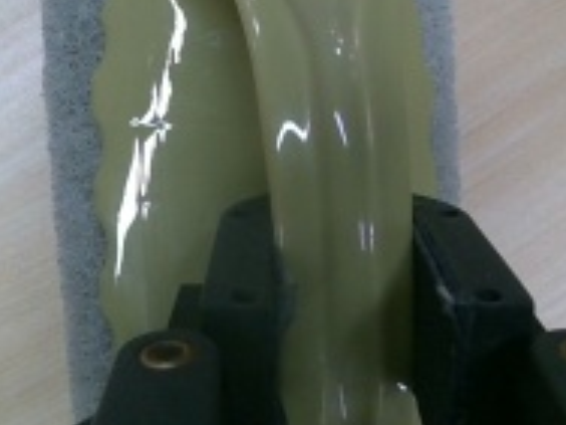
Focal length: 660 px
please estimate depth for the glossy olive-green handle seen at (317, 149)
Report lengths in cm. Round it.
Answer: 9
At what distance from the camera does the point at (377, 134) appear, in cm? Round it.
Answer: 9
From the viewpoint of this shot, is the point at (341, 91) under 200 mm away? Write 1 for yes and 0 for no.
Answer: 1
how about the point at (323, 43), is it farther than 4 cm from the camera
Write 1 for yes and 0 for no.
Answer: 1
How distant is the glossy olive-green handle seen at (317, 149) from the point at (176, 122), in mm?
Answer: 32
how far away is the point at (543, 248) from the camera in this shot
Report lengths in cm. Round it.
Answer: 20
